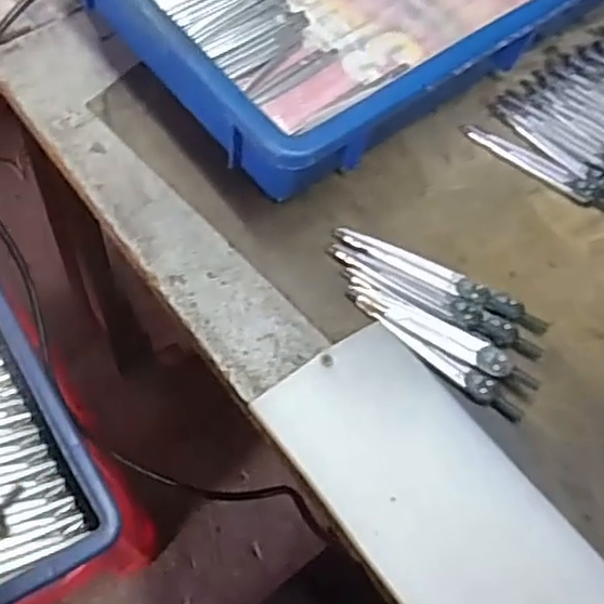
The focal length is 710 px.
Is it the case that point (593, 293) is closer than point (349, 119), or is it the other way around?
point (349, 119)

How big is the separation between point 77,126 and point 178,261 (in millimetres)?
128

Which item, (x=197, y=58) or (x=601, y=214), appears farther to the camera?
(x=601, y=214)

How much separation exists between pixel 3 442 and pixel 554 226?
409mm

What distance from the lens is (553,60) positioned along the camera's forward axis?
0.547 meters

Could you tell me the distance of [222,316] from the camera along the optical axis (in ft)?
1.377

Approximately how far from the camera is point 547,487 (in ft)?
1.310

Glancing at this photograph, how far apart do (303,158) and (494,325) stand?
145mm

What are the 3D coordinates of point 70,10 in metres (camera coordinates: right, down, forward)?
(-0.176, -0.224, 0.508)

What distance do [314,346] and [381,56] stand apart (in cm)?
23.3

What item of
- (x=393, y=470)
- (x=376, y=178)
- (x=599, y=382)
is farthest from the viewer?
(x=376, y=178)

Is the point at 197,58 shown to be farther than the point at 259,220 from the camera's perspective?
No

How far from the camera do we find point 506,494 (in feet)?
1.284

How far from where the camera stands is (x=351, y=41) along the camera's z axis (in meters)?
0.521

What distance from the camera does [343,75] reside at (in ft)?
1.629

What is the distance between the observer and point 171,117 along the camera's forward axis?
1.584 ft

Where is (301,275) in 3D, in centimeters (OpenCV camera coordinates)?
(-0.2, -1.7, 44.0)

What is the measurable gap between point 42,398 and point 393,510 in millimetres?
250

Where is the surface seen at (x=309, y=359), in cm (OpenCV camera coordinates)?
(0.2, 3.2, 41.4)

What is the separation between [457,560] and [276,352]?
0.454 ft

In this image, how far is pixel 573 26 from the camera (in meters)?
0.560

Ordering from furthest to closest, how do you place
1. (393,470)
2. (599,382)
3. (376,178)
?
(376,178) → (599,382) → (393,470)

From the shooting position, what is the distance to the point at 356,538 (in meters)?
0.371
